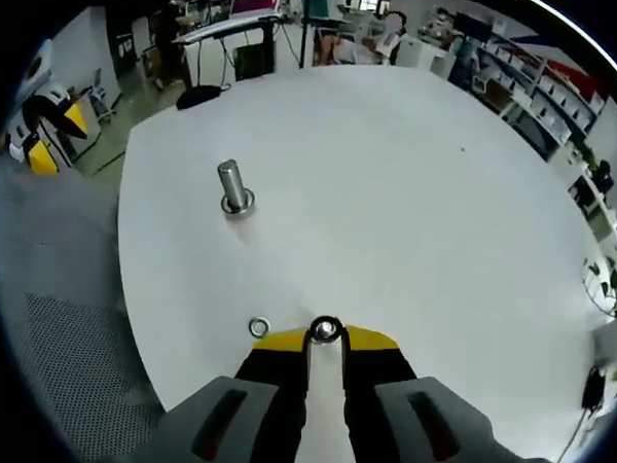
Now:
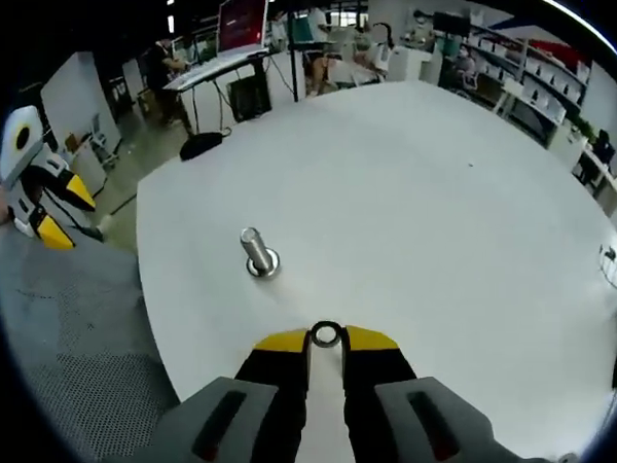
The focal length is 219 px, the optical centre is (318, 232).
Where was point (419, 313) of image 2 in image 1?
[392, 275]
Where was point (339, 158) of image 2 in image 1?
[332, 121]
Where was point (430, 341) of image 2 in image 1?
[401, 306]
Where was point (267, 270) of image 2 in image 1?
[241, 208]
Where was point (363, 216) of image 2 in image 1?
[347, 174]
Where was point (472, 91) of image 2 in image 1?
[480, 94]
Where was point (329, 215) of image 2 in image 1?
[313, 168]
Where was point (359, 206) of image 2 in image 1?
[344, 164]
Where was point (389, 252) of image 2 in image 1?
[368, 210]
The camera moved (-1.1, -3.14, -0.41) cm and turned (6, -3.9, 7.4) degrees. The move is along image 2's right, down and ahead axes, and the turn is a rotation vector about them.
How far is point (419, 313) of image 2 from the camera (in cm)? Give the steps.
Same point in image 1: (392, 275)
Lens distortion: too large to triangulate
Depth ≈ 20.2 cm
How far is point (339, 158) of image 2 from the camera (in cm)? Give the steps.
Same point in image 1: (332, 121)
Lens distortion: too large to triangulate
Depth ≈ 36.6 cm
